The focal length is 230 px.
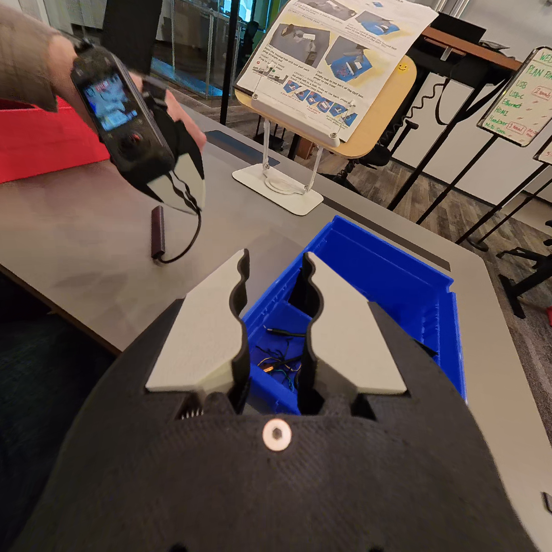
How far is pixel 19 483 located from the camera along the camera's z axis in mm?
218

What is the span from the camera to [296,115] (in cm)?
47.4

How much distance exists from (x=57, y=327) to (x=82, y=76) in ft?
0.959

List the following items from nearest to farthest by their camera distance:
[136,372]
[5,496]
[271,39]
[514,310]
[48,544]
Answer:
[48,544]
[136,372]
[5,496]
[271,39]
[514,310]

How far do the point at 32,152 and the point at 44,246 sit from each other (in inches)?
7.36

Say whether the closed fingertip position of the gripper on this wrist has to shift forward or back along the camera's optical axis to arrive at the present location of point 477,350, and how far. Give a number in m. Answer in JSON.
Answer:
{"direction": "forward", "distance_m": 0.269}

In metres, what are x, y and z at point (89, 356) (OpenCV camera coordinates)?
(-0.245, 0.106, 0.304)

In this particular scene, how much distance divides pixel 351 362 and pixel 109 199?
49.7cm

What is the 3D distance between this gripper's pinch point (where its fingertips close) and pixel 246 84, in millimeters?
544

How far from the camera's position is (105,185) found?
0.437m

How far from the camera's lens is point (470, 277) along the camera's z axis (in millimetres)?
601

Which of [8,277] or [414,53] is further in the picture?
[414,53]

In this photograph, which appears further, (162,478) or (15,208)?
(15,208)

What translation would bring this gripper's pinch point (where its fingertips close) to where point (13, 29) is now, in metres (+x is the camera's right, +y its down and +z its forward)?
(-0.232, -0.202, 0.052)

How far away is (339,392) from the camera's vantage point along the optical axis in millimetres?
66

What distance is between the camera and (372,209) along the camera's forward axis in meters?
0.716

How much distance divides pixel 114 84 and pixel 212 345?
0.239m

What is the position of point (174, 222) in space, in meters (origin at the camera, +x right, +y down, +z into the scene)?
(-0.185, -0.096, 0.421)

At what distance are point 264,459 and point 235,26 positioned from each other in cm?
227.9

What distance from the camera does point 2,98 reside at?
9.30 inches

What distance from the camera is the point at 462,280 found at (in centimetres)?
57.9

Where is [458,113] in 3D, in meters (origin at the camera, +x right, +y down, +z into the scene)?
(1.225, -1.089, 1.555)

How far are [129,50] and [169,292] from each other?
1415 millimetres

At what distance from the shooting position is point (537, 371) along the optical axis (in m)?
1.478

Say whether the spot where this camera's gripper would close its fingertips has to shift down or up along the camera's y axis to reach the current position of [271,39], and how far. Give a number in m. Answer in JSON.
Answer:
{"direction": "up", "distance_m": 0.504}

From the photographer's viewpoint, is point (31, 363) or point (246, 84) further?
point (246, 84)

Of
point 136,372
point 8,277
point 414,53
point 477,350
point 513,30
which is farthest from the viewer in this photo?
point 513,30
